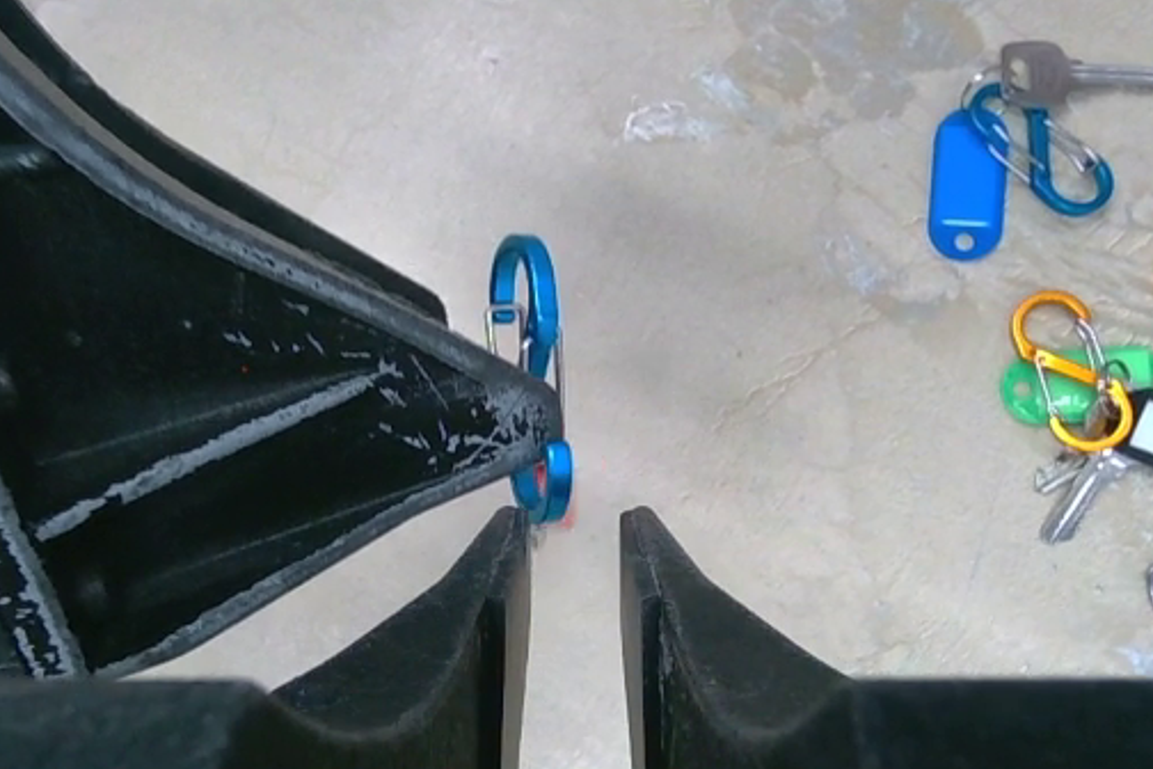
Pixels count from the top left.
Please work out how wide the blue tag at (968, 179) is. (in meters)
0.022 meters

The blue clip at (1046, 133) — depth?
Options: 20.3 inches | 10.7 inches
10.7 inches

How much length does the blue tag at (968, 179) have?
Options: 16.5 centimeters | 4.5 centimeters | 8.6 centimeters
4.5 centimeters

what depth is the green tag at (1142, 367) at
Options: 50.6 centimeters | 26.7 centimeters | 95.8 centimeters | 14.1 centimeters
26.7 centimeters

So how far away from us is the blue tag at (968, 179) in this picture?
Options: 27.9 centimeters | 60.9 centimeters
27.9 centimeters

